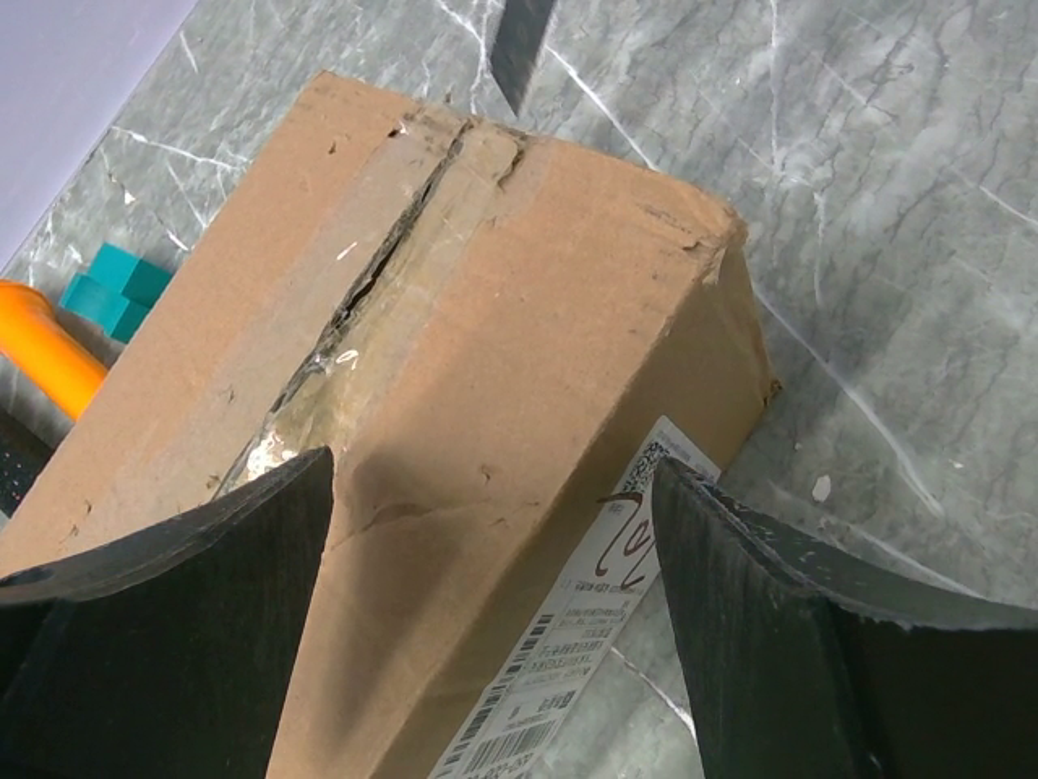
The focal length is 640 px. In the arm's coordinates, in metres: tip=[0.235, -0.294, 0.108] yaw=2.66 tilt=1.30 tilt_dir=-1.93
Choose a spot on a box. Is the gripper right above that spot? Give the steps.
Box: pixel (471, 304)
Going straight down, the gripper lands at: (491, 469)
Gap right in the image ≈ 0.000 m
Gap up in the image ≈ 0.038 m
Image right, in the arm's axes = (cos(yaw), sin(yaw)) = (cos(2.66), sin(2.66)) = (-0.886, 0.463)
Image up, in the arm's axes = (-sin(yaw), cos(yaw)) = (-0.463, -0.886)
Move = gap right * image right + gap up * image up = 0.000 * (-0.886, 0.463) + 0.038 * (-0.463, -0.886) = (-0.018, -0.034) m
Goal = tip + move = (0.235, -0.294) + (-0.018, -0.034) = (0.217, -0.328) m
Distance to move = sqrt((-0.018)^2 + (-0.034)^2) = 0.038 m
Lined up (within 0.02 m)? 0.038 >= 0.02, so no
